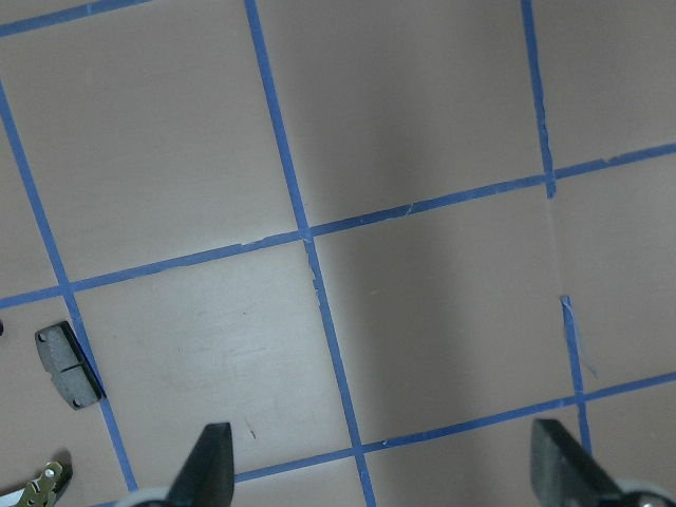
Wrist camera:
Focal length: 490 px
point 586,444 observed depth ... 21 inches.
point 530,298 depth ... 20 inches.
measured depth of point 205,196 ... 18 inches.
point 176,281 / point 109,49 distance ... 9 inches.
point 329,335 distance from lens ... 19 inches.
